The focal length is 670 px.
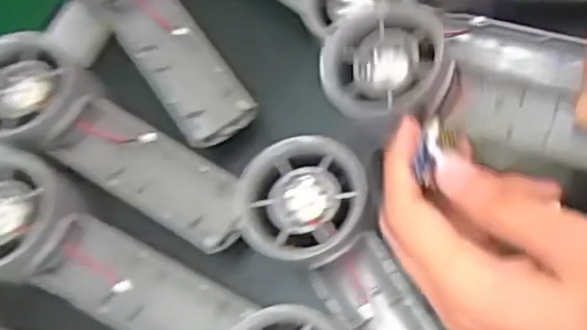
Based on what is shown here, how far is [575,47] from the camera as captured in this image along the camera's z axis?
333mm

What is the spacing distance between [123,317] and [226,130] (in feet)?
0.333

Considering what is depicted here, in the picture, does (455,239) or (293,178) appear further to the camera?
(293,178)

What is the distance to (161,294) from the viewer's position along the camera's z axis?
35.4 cm

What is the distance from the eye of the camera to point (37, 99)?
383 mm

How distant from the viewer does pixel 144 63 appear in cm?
39.5

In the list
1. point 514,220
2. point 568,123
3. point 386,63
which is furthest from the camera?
point 386,63

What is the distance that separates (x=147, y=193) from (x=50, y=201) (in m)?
0.042

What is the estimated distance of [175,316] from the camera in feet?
1.151

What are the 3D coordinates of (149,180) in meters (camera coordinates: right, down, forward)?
(-0.070, 0.007, 0.371)

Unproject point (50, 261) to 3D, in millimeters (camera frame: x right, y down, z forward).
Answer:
(-112, 44, 365)

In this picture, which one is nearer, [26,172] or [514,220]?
[514,220]

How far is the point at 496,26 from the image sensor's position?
345mm

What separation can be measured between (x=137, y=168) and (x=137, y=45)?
78 mm

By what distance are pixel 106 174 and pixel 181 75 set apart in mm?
66

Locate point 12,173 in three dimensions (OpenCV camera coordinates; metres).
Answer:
(-0.129, 0.002, 0.365)

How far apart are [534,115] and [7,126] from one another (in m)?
0.260

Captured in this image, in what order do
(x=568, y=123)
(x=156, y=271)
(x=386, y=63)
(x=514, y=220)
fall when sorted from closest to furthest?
(x=514, y=220) < (x=568, y=123) < (x=386, y=63) < (x=156, y=271)

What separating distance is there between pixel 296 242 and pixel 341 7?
5.01 inches

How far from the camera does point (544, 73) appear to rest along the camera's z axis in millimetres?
339

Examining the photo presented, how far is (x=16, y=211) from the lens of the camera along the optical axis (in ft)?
1.189

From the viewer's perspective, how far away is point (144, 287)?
0.355 metres

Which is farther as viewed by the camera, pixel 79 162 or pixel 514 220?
pixel 79 162
